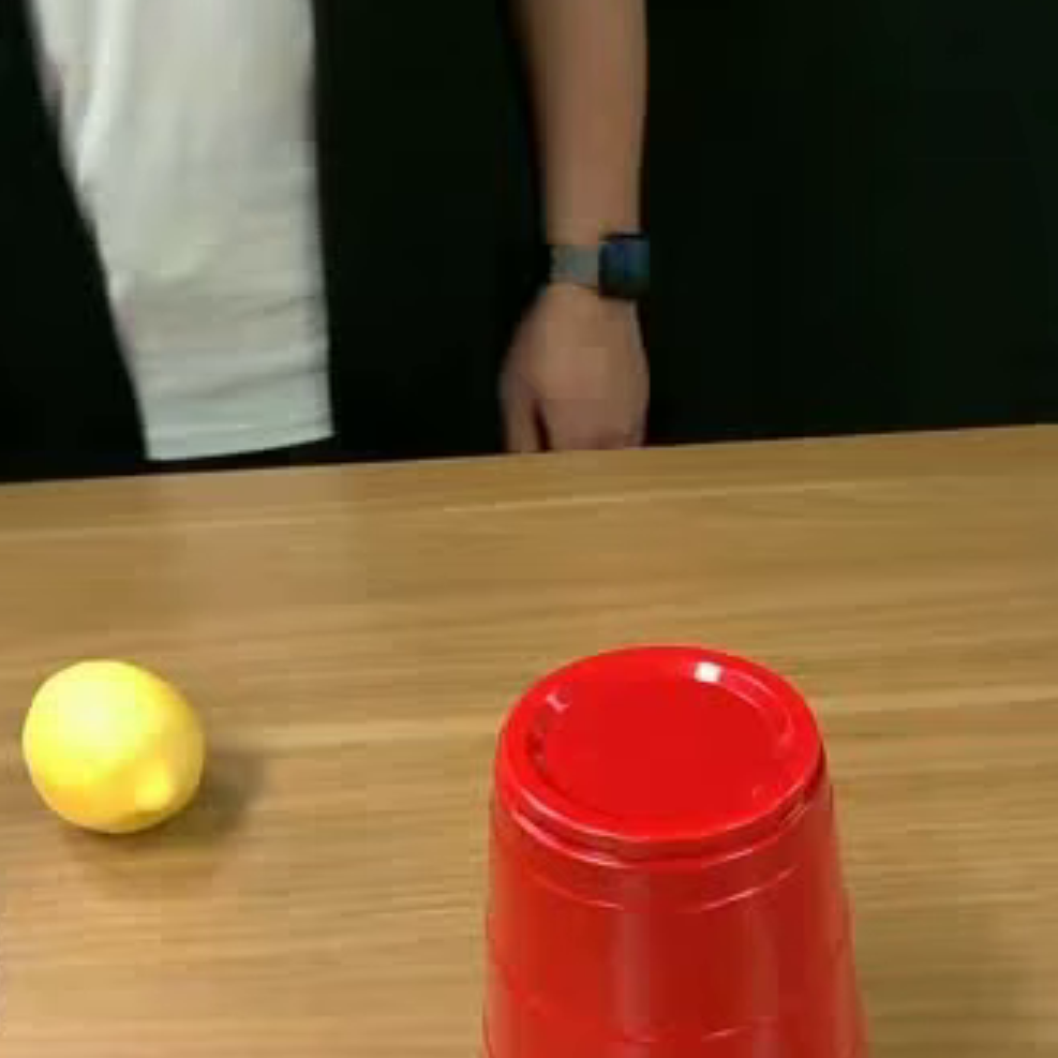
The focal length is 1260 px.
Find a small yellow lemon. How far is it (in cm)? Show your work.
Position in the image: (110, 744)
Endpoints: (20, 747), (204, 747)
Size in pixels = 204 - 20 = 184 px
Physical size: about 5.5 cm
Distance = focal length * physical size / size in pixels = 1260 * 5.5 / 184 = 37.7 cm
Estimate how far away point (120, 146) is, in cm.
63.2
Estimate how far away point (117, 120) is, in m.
0.627
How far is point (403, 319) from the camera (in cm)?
68.0
